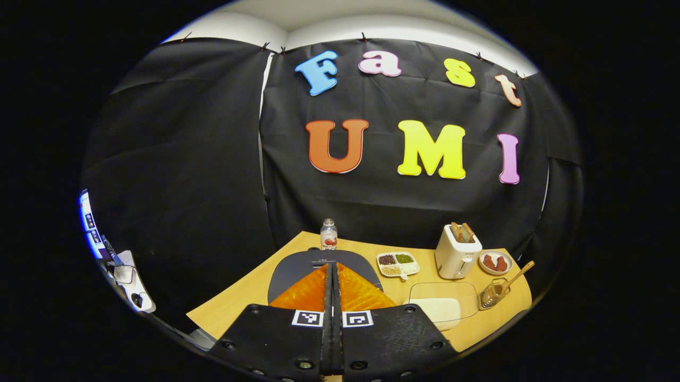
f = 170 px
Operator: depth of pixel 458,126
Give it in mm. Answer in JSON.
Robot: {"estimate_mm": 598}
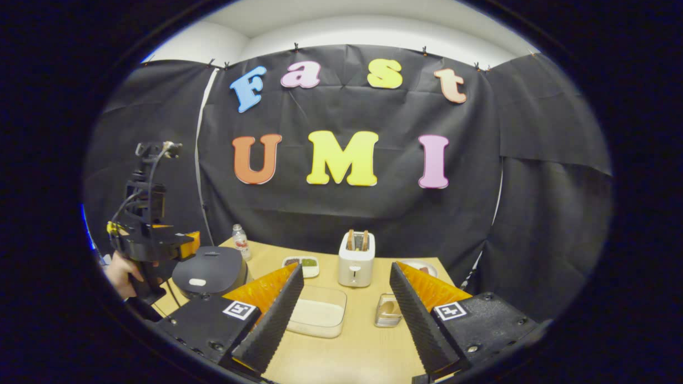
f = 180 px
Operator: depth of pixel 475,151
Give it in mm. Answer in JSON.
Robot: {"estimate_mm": 756}
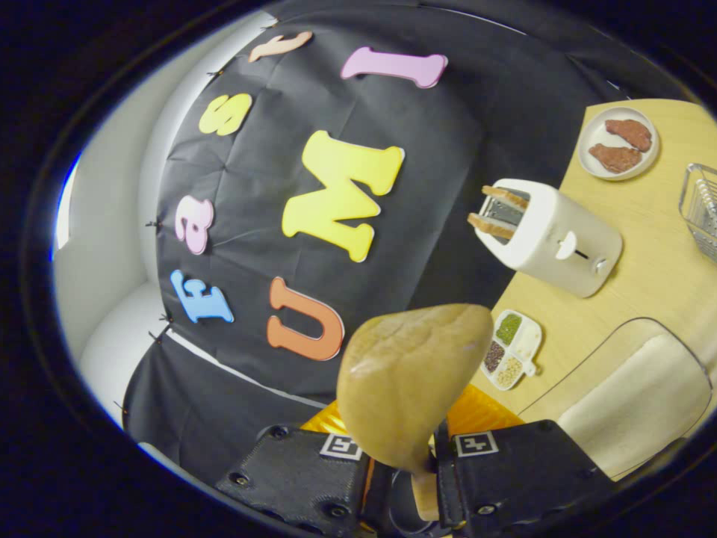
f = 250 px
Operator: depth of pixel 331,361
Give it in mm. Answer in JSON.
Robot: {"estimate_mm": 766}
